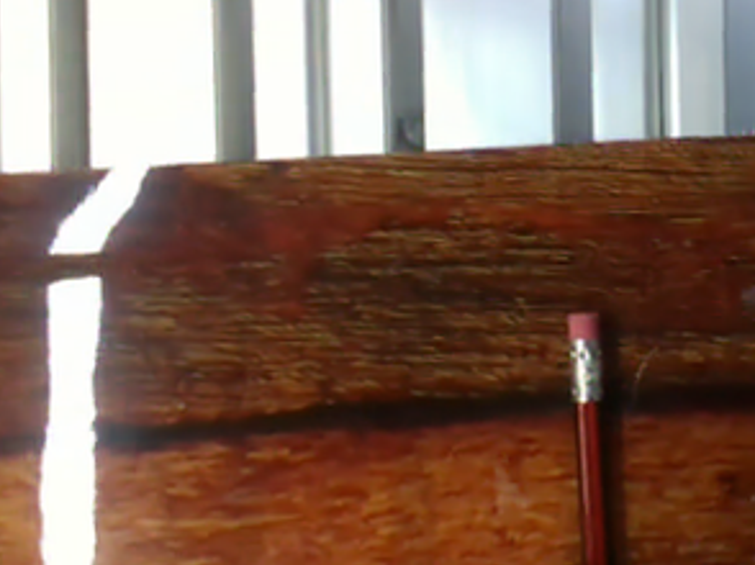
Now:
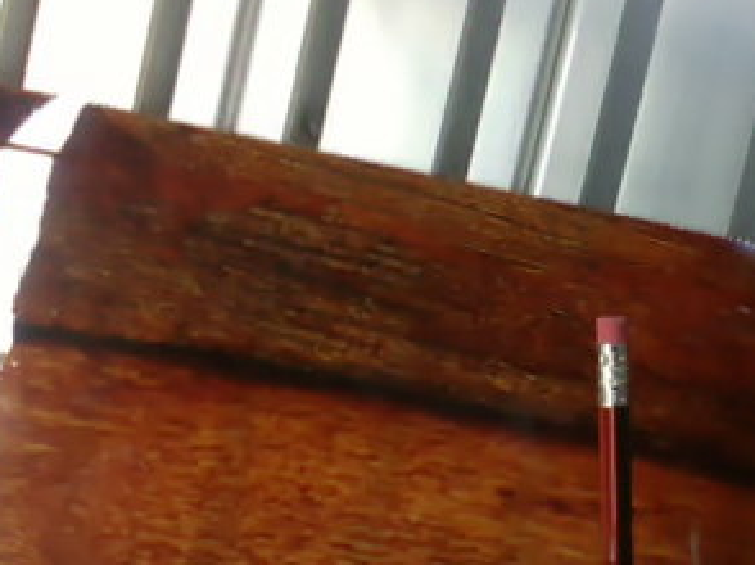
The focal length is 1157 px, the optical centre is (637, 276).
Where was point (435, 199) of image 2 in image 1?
[565, 169]
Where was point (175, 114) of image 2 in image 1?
[263, 155]
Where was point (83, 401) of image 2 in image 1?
[235, 497]
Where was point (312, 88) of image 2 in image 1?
[402, 98]
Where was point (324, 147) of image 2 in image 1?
[432, 148]
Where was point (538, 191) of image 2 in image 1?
[676, 132]
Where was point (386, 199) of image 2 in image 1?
[513, 183]
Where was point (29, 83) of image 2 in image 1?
[94, 163]
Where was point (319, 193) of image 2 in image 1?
[439, 197]
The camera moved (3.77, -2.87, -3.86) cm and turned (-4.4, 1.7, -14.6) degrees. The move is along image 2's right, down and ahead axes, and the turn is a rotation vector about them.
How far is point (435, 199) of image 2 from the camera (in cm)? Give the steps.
Match in image 1: (565, 169)
Lens distortion: small
With the camera's turn undone = (565, 169) rotated by (4.4, -1.7, 14.6) degrees = (571, 60)
Disparity in y = 60 - 199 = -139 px
Pixels from centre = 60 - 276 = -216 px
Depth = (focal length * move down - pixels from centre * move ahead) / disparity = (1157 * (-2.87) - (-216) * (-3.86)) / (-139) = (-3320.59 - 833.76) / (-139) = -4154.35 / (-139) = 29.9 cm
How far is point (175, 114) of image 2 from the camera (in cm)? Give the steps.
Match in image 1: (263, 155)
Lens distortion: small
With the camera's turn undone = (263, 155) rotated by (4.4, -1.7, 14.6) degrees = (275, -34)
Disparity in y = -34 - 114 = -148 px
Pixels from centre = -34 - 276 = -310 px
Depth = (focal length * move down - pixels from centre * move ahead) / disparity = (1157 * (-2.87) - (-310) * (-3.86)) / (-148) = (-3320.59 - 1196.6) / (-148) = -4517.19 / (-148) = 30.5 cm
